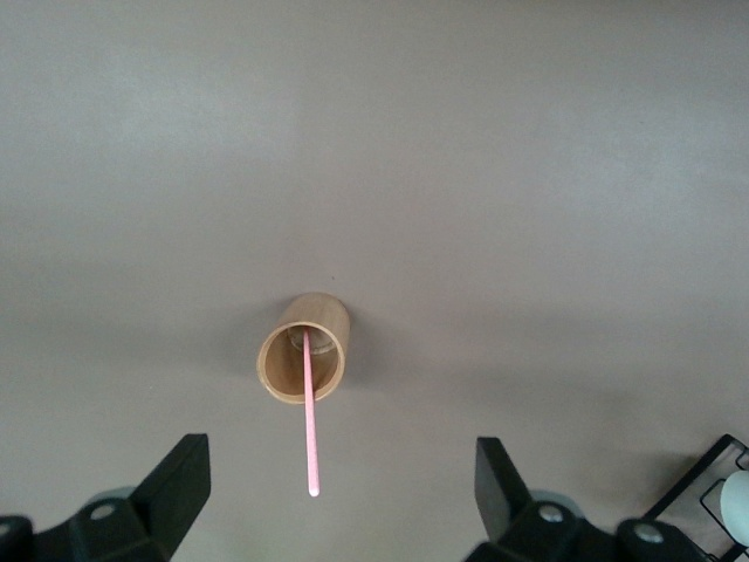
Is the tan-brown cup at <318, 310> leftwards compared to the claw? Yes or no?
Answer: Yes
